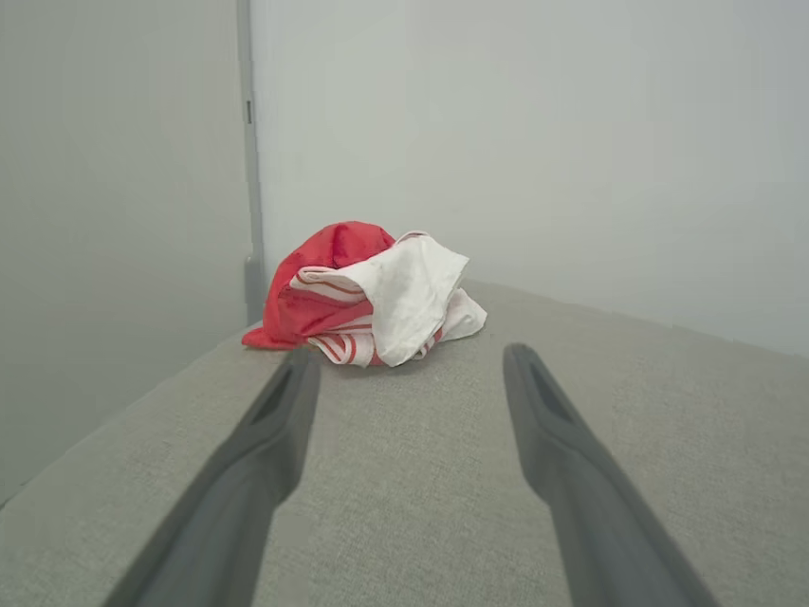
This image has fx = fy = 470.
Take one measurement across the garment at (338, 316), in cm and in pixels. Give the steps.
Actual span ≈ 18.8 cm
Endpoints: (246, 343), (457, 283)
Span in pixels = sqrt((457 - 246)^2 + (343 - 283)^2) = 219 px
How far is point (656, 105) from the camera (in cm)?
57.5
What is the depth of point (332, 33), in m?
0.697
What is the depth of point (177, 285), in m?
0.756
